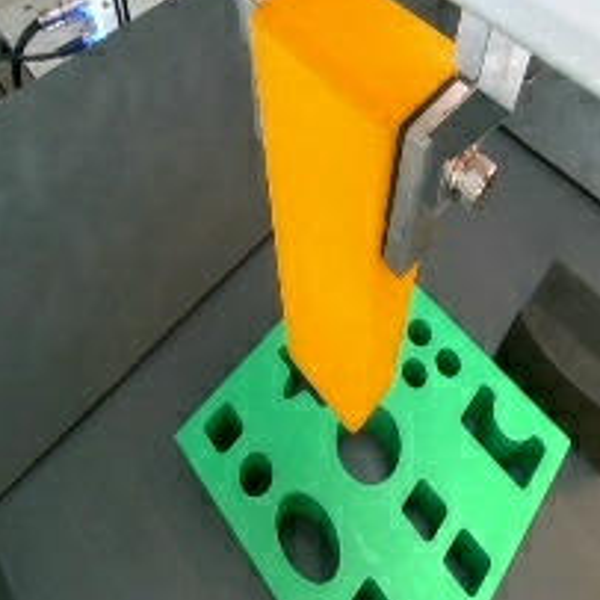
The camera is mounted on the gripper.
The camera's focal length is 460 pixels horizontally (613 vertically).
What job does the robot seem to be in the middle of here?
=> It seems to be holding a block over a board with shaped holes, perhaps to insert it into one of them.
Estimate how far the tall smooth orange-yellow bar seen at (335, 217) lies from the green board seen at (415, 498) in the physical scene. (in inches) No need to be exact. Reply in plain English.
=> From the green board seen at (415, 498) to the tall smooth orange-yellow bar seen at (335, 217) it is 12 in.
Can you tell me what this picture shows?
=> A gripper holds a tall orange-yellow block with a pointed lower end above a green board full of variously shaped holes, on a dark grey surface.
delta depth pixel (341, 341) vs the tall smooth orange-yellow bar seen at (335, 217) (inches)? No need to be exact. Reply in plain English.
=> In this image, pixel (341, 341) is behind the tall smooth orange-yellow bar seen at (335, 217) by roughly 2 in.
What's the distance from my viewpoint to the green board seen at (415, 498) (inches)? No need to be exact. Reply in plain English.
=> The green board seen at (415, 498) appears at a camera distance of 15 in.
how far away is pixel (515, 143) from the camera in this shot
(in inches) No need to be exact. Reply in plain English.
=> The distance between the lens and pixel (515, 143) is 23 in.
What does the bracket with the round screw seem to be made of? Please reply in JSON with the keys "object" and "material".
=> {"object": "bracket with the round screw", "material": "metal"}
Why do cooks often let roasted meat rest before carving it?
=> Resting helps the meat hold on to its juices, so less runs out when it is cut.
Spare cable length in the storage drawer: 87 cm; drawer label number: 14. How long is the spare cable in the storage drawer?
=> The spare cable in the storage drawer is 87 cm long.
